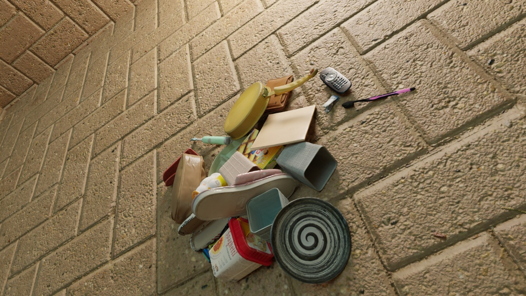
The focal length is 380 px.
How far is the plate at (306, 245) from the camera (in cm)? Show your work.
Opposite edges: (310, 197), (310, 283)
Physical span across the view ≈ 18.2 cm
Span in pixels = 283 - 197 = 86 px
Distance from the camera = focal length × physical span / span in pixels = 380 × 18.2 / 86 = 80.4 cm
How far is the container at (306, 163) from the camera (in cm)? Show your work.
Opposite edges: (284, 147), (330, 177)
Physical span across the view ≈ 13.8 cm
Span in pixels = √((330 - 284)² + (177 - 147)²) = 55 px
Distance from the camera = focal length × physical span / span in pixels = 380 × 13.8 / 55 = 95.3 cm
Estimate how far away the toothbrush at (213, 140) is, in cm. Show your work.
Opposite edges: (190, 139), (231, 140)
Physical span across the view ≈ 13.6 cm
Span in pixels = √((231 - 190)² + (140 - 139)²) = 41 px
Distance from the camera = focal length × physical span / span in pixels = 380 × 13.6 / 41 = 126.0 cm
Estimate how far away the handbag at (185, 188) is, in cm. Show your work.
Opposite edges: (196, 155), (176, 223)
Physical span across the view ≈ 20.9 cm
Span in pixels = √((196 - 176)² + (223 - 155)²) = 71 px
Distance from the camera = focal length × physical span / span in pixels = 380 × 20.9 / 71 = 111.9 cm
